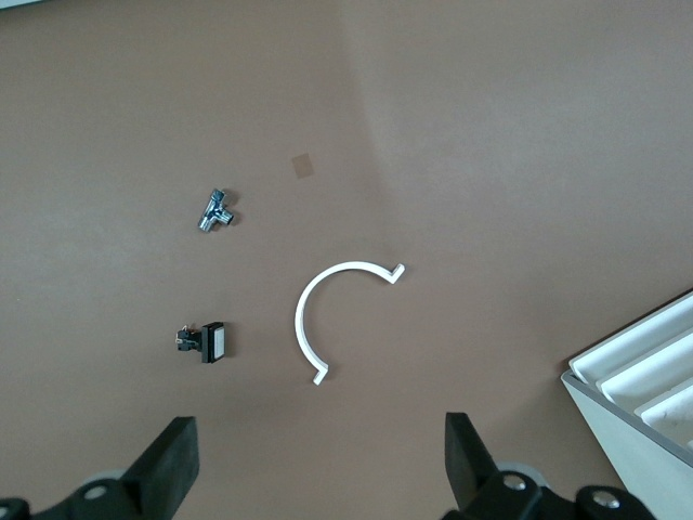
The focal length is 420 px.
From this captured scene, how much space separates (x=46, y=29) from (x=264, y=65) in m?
0.296

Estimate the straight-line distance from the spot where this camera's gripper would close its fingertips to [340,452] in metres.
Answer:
0.476

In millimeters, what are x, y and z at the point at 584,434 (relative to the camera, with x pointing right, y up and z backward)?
(333, -242, -591)

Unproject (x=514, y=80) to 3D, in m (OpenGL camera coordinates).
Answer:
(0.221, 0.247, -0.559)

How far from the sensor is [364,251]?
0.576 metres

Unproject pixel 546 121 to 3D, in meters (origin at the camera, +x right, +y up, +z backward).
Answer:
(0.265, 0.193, -0.562)

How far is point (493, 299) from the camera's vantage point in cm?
57.9

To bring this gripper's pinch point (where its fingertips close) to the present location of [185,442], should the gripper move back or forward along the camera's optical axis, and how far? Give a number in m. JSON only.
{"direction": "back", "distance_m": 0.024}

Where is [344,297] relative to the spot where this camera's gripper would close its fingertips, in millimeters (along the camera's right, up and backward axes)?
(3, 17, -416)

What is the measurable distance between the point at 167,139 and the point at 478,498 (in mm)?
589

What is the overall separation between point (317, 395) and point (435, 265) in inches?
9.66

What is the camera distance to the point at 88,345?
23.11 inches

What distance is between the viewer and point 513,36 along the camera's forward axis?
555 millimetres

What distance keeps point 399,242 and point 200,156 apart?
29.3 centimetres

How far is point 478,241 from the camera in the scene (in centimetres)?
57.4

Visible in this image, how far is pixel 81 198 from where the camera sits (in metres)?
0.573

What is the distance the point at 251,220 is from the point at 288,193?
2.46 inches

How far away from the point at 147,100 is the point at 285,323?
1.167ft

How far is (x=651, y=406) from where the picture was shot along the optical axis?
1.435 ft

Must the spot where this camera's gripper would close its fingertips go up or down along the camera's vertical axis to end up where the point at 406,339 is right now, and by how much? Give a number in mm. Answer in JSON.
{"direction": "down", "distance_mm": 42}

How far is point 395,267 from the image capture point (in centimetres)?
57.6

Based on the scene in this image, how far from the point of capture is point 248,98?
56.2cm
